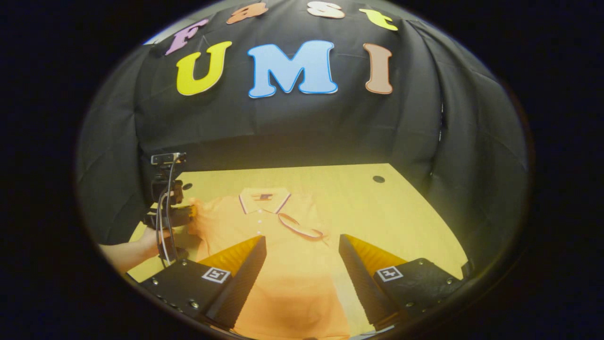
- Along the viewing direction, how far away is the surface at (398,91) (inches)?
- 19.1 inches
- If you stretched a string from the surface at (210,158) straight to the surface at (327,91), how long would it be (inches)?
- 24.1 inches
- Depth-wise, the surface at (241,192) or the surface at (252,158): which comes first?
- the surface at (241,192)
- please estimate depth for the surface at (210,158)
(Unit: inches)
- 24.2 inches
